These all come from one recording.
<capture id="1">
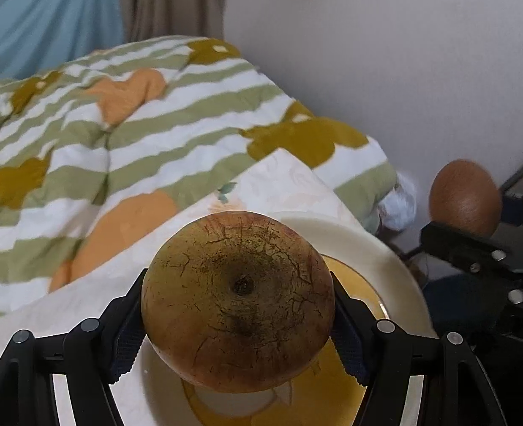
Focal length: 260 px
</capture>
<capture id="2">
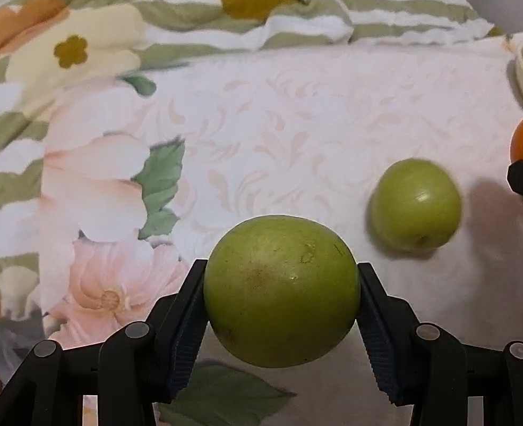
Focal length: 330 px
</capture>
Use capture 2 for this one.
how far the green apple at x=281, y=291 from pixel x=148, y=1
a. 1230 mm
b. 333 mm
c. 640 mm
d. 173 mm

c

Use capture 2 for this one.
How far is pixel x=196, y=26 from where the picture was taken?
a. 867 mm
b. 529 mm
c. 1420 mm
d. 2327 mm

b

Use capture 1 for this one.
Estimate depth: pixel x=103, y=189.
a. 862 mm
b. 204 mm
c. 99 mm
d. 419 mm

d

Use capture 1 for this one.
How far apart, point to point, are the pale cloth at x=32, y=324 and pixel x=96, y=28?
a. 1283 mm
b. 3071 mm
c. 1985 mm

a

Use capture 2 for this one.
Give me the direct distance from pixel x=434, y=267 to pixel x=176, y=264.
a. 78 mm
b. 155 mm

b

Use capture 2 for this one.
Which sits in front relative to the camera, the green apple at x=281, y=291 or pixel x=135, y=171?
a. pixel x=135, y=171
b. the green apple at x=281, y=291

b

